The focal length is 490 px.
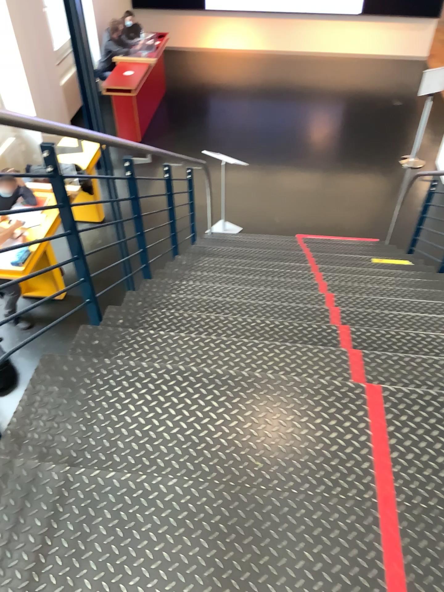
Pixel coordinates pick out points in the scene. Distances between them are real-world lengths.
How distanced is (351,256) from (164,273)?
6.52 ft

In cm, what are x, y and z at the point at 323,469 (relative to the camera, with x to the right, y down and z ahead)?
(30, 52, 141)

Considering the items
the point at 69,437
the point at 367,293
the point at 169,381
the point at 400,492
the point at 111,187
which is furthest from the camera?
the point at 367,293

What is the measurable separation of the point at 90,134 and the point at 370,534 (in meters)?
1.56

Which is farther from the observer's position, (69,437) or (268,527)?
(69,437)

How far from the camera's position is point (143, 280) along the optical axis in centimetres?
320

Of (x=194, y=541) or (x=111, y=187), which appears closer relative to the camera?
(x=194, y=541)

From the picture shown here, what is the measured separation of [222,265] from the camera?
12.3ft

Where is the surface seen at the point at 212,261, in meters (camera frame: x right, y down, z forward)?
(-0.07, -0.23, 3.92)

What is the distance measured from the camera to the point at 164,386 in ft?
5.54

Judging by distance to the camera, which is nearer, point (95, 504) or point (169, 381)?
point (95, 504)

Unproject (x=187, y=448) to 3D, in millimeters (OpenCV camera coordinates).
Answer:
(-101, 475, 1470)

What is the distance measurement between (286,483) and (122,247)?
6.08 feet

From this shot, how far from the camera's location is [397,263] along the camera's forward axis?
4.35m

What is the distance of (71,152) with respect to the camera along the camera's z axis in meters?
1.92

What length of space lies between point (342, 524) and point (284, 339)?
3.02 ft

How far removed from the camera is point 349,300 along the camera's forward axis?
2844mm

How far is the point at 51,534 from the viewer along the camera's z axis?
1295mm

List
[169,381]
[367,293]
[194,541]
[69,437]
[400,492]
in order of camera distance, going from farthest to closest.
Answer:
[367,293]
[169,381]
[69,437]
[400,492]
[194,541]

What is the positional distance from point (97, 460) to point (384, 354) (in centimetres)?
122

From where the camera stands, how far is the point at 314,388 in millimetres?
1692

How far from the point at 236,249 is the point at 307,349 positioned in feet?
8.44

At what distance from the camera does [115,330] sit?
221 cm
